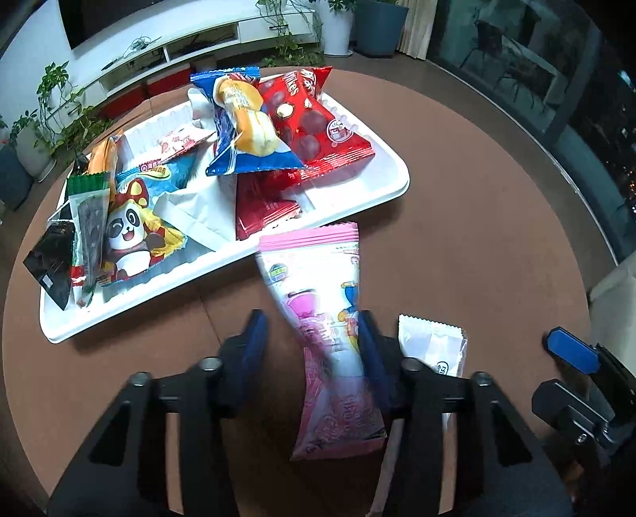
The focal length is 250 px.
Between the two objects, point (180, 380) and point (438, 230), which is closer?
point (180, 380)

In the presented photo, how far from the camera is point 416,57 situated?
5.698 feet

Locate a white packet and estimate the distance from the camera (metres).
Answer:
[433,346], 0.145 metres

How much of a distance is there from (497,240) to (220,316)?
0.245m

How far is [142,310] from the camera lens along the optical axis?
0.147 m

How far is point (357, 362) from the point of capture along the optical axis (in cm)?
9.8

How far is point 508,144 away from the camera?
1186 mm

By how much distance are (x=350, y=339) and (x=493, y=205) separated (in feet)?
0.728

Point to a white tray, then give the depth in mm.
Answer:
[370, 199], 158 mm

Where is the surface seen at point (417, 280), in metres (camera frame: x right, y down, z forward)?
(0.078, 0.019, 0.169)

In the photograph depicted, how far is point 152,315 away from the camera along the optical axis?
146 mm

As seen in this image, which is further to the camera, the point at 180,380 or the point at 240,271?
the point at 240,271

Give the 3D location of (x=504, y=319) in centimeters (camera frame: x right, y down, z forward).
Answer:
(16.0, 5.3, 15.1)

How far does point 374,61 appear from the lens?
158.8 centimetres

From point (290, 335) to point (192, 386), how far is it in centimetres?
9.2

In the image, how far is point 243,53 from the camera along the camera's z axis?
1.396 metres

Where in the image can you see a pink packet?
(322,302)

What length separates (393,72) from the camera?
1.495 m

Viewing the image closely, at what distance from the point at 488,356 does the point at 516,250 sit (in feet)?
0.369

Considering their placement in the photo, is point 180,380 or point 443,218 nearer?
point 180,380

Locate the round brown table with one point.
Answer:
[457, 223]
